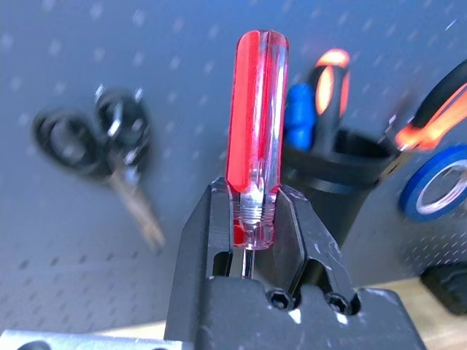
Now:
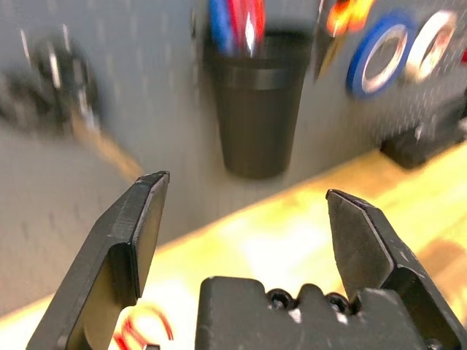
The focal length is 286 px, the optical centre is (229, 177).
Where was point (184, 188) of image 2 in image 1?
hidden
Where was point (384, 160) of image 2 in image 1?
[424, 292]
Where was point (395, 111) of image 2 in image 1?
[446, 241]
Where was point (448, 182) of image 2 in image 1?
out of view
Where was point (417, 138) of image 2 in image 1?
out of view
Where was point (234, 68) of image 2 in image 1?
[298, 169]
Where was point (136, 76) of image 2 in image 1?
[191, 145]
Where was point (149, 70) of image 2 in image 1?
[205, 143]
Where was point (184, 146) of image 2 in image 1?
hidden
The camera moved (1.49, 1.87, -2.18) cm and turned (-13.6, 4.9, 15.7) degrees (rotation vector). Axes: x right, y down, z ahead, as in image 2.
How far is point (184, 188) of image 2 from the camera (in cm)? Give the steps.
In image 1: hidden, so can't triangulate
Depth by eye ≈ 36.7 cm
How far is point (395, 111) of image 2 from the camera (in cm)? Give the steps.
In image 1: (446, 241)
Lens distortion: too large to triangulate
Depth by eye ≈ 54.3 cm
